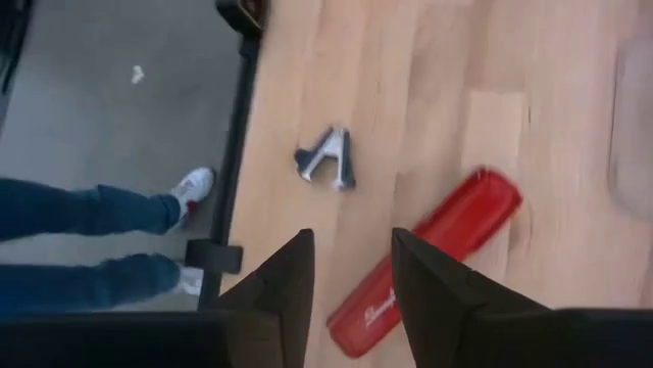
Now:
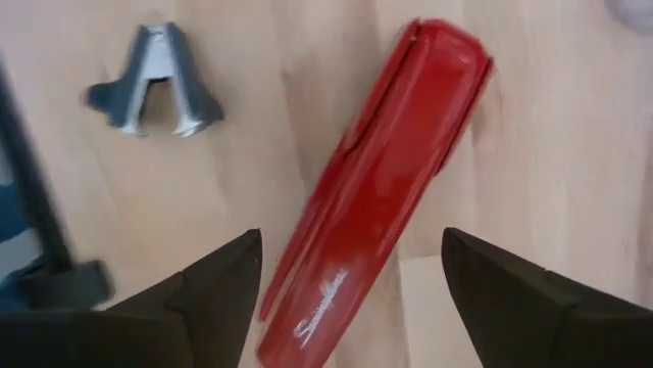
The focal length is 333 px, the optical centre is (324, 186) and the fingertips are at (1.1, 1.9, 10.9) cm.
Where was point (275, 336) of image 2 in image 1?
[352, 312]
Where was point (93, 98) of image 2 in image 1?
[297, 155]
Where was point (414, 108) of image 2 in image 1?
[469, 211]
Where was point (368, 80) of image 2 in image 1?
[447, 191]
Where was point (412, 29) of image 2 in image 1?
[480, 172]
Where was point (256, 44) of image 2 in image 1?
[388, 154]
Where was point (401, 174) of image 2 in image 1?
[451, 244]
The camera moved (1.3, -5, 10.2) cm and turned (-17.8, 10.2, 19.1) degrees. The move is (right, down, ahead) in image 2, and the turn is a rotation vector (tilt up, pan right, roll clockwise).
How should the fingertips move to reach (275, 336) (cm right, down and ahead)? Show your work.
Match in image 1: (352, 312)
Lens distortion: small
Corrected for the turn = (352, 312) rotated by (17.8, -10.2, -19.1) degrees = (314, 199)
Disparity in y = 199 - 336 = -137 px
Pixels from centre = 199 - 186 = 13 px
Depth = (focal length × move down - pixels from centre × move ahead) / disparity = (333 × (-5) - 13 × 10.2) / (-137) = (-1665 - 132.6) / (-137) = -1797.6 / (-137) = 13.1 cm
Right of the camera = (x - centre x) × depth / focal length = (275 - 324) × 13.1 / 333 = -1.9 cm
Down from the camera = (y - centre y) × depth / focal length = (336 - 186) × 13.1 / 333 = 5.9 cm
Offset = (right, down, depth) - fingertips = (-1.9, 5.9, 13.1) - (1.1, 1.9, 10.9) = (-3.0, 4.0, 2.2) cm
Would the fingertips close on that exact spot? no
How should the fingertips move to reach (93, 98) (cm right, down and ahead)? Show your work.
Match in image 1: (297, 155)
Lens distortion: small
Corrected for the turn = (297, 155) rotated by (17.8, -10.2, -19.1) degrees = (204, 65)
Disparity in x = 204 - 93 = 111 px
Pixels from centre = 204 - 324 = -120 px
Depth = (focal length × move right - pixels from centre × move ahead) / disparity = (333 × 1.3 - (-120) × 10.2) / 111 = (432.9 - (-1224)) / 111 = 1656.9 / 111 = 14.9 cm
Right of the camera ≈ -10.5 cm
Down from the camera ≈ -4.0 cm
Offset = (right, down, depth) - fingertips = (-10.5, -4.0, 14.9) - (1.1, 1.9, 10.9) = (-11.6, -5.9, 4.0) cm
Would the fingertips close on that exact spot? no
